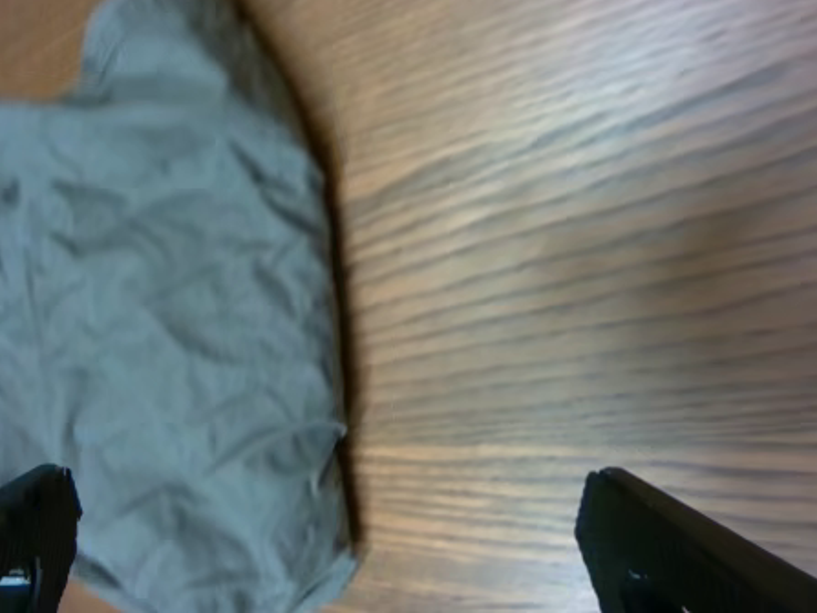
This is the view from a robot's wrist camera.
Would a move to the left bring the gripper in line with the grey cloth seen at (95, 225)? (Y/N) Y.
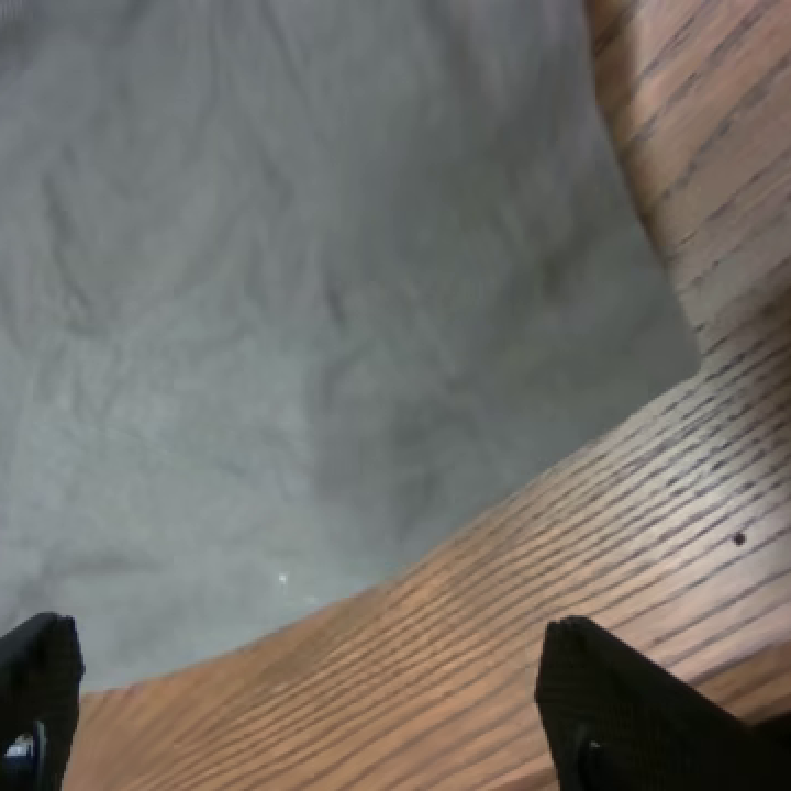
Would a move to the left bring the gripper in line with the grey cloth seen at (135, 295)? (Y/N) Y.
